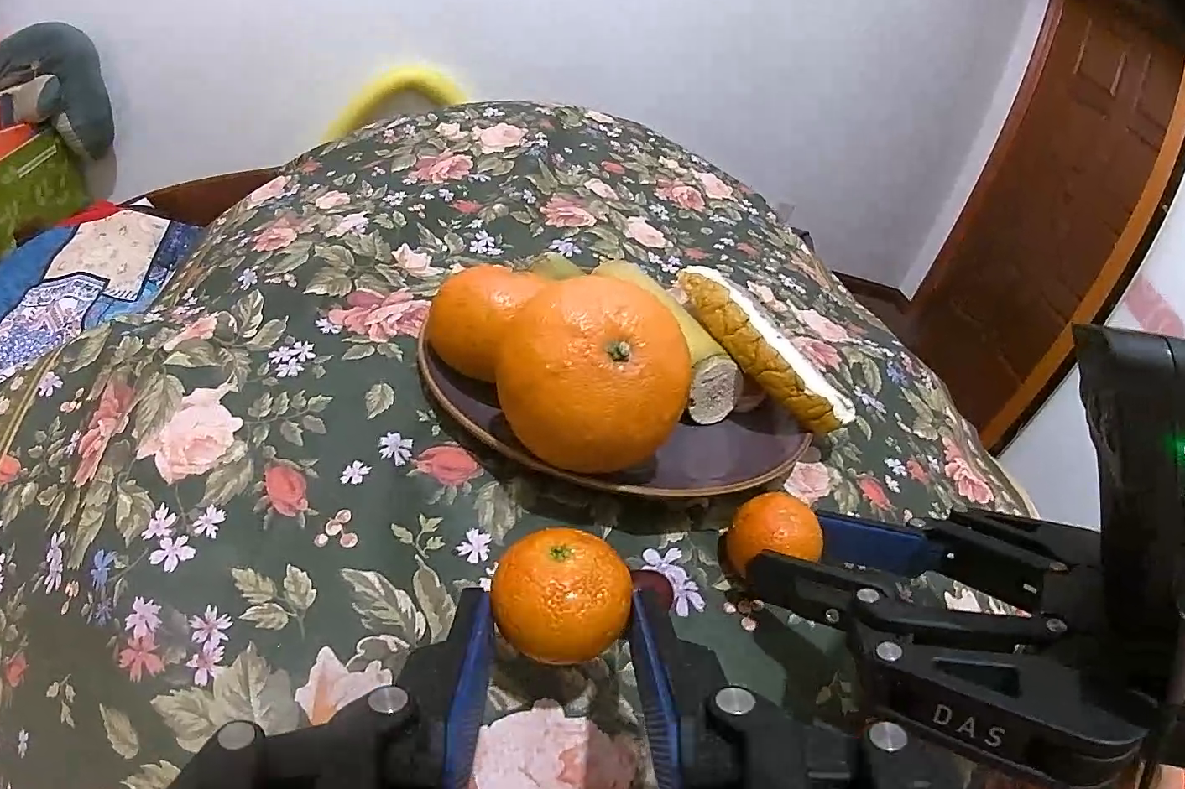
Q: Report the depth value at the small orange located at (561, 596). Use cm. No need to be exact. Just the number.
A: 11
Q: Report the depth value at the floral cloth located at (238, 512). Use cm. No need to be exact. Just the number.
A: 15
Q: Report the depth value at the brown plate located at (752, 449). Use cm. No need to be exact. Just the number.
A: 22
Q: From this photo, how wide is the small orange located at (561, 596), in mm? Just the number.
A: 31
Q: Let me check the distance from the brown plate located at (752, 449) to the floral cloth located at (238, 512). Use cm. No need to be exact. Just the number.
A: 21
